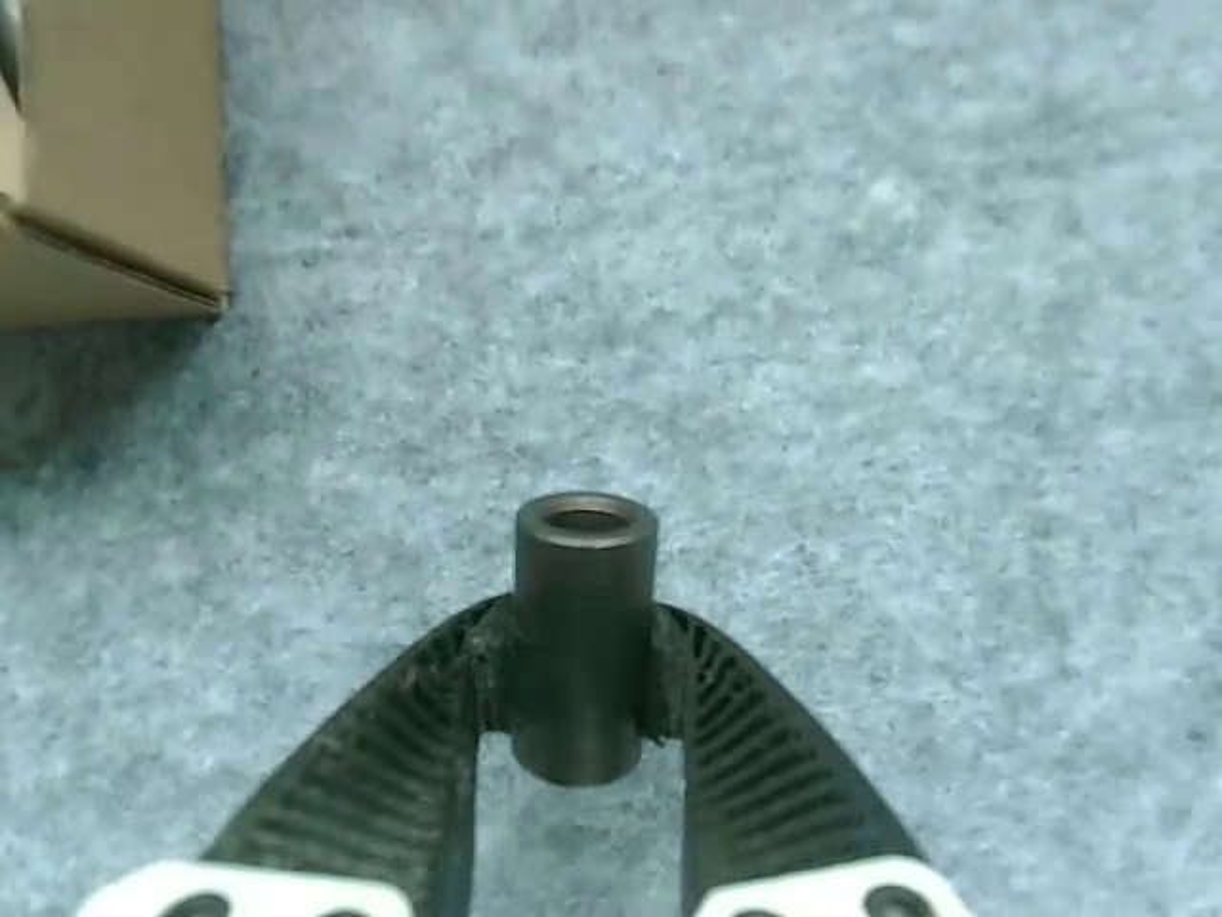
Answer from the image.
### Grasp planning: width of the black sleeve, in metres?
0.017 m

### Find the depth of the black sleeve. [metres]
0.107 m

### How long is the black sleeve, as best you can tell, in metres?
0.039 m

